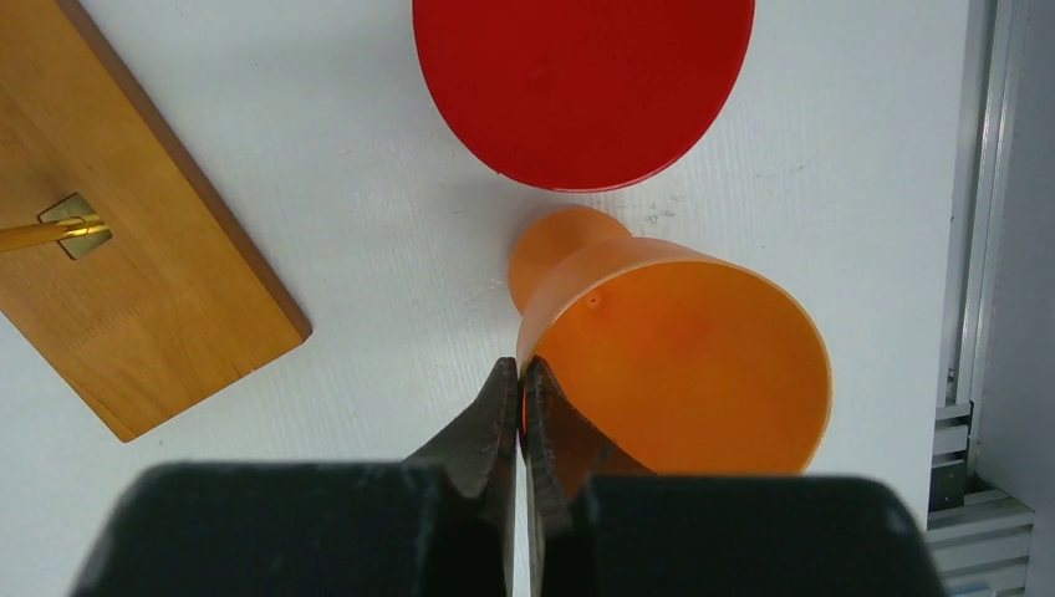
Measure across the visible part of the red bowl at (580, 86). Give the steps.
Physical size ≈ 7.2 cm
Opposite edges: (432, 95), (727, 95)
Size in the image = 727 − 432 = 295 px
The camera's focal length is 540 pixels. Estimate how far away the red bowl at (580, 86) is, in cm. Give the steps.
Depth = focal length × physical size / size in the image = 540 × 7.2 / 295 = 13.2 cm
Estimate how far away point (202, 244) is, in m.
0.273
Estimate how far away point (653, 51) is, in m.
0.130
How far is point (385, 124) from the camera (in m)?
0.284
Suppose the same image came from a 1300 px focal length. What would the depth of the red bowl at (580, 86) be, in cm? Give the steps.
Depth = focal length × physical size / size in the image = 1300 × 7.2 / 295 = 31.7 cm
